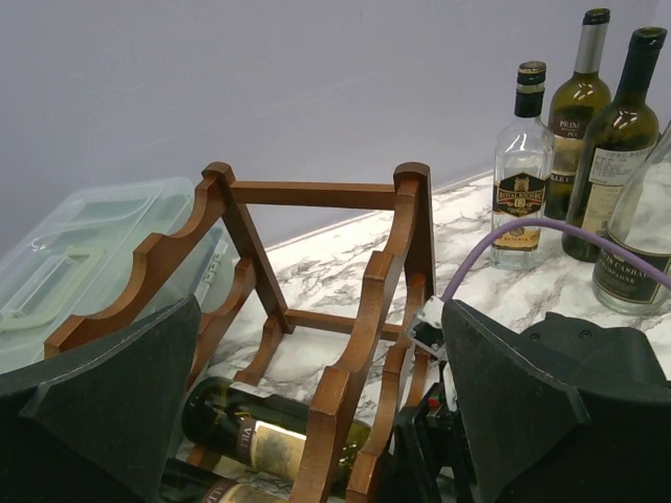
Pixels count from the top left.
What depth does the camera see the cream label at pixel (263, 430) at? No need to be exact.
Maybe 397 mm.
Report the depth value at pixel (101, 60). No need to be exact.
Around 516 mm.
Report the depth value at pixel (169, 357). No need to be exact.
That's 122 mm.
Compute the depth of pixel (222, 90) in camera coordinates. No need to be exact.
About 581 mm.
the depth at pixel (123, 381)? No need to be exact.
Depth: 96 mm.
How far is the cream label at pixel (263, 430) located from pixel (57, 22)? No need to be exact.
Roughly 523 mm.
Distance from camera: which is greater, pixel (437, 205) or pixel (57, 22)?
pixel (437, 205)
